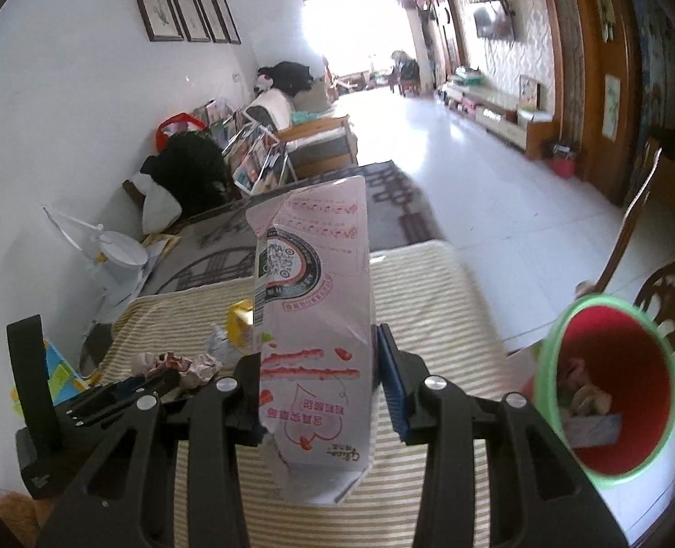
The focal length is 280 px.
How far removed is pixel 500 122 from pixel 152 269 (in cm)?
287.3

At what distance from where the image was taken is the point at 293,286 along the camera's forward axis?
0.09 metres

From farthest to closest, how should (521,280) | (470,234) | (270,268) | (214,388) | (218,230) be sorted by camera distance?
(470,234), (521,280), (218,230), (270,268), (214,388)

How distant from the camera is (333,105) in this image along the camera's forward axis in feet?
9.47

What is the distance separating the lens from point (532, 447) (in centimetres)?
4.9

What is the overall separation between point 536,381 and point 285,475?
27.1 cm

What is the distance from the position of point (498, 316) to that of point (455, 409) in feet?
4.05

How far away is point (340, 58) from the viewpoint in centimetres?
387.6

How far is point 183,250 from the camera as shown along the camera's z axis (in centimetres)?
65.6

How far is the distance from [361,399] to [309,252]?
53 millimetres

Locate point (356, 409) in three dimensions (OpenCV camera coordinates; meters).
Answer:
(0.006, 0.042, 0.078)

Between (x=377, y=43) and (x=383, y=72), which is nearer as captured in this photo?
(x=377, y=43)

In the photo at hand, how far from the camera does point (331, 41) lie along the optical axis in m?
3.57

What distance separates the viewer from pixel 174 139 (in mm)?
809

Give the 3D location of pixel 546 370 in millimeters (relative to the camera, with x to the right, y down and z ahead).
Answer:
(211, 100, 209)

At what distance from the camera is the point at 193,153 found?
0.82 m

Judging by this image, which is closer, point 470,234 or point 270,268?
point 270,268

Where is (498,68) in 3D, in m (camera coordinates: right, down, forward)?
(1.824, -2.242, 2.044)

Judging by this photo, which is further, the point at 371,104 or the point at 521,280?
the point at 371,104

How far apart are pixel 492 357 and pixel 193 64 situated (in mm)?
2058

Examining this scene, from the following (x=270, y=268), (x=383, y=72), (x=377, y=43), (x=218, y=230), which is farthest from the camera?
(x=383, y=72)

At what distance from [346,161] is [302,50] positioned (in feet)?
6.97

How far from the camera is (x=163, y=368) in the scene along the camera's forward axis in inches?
7.56
